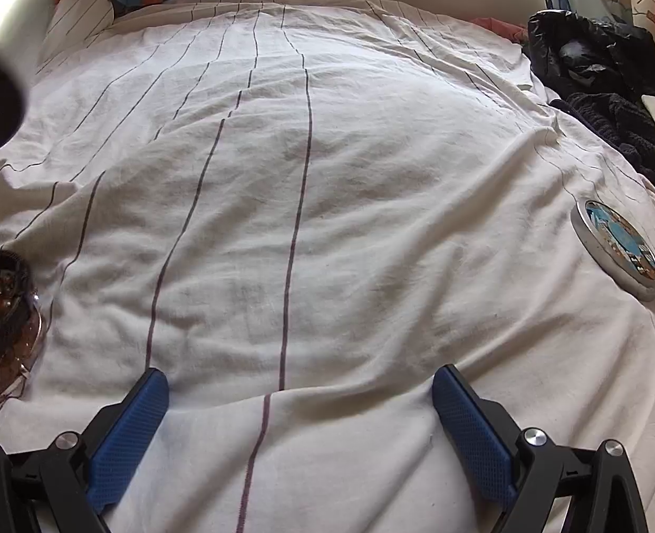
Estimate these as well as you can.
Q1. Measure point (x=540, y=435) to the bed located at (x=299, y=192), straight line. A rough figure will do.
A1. 143 mm

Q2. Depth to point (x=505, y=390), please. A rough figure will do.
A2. 95 mm

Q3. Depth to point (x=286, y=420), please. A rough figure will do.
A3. 87 mm

